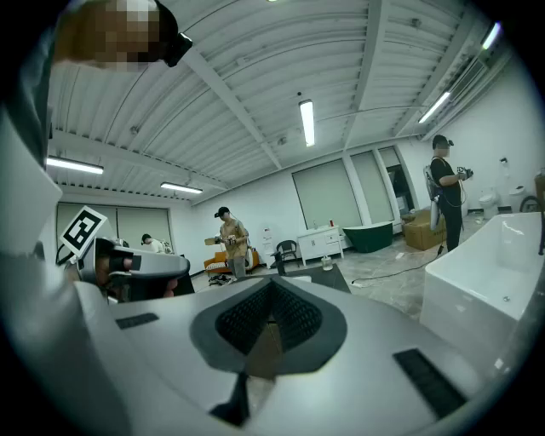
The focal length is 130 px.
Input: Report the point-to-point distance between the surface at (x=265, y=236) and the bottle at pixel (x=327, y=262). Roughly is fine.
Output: The distance is about 2.9 m.
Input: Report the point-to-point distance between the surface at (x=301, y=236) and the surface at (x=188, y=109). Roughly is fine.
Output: The distance is about 3.3 m.
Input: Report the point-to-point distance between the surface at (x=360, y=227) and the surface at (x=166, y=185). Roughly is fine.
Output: The distance is about 4.8 m.
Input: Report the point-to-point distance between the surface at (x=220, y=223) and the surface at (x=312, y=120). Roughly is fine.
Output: The distance is about 4.1 m.
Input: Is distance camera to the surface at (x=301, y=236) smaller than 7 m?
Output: yes
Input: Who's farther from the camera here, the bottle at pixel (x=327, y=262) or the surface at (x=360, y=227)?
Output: The farther one is the surface at (x=360, y=227).
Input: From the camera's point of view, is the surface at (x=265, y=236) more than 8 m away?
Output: no
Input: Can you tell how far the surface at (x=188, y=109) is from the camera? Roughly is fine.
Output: I'd say 1.3 m.
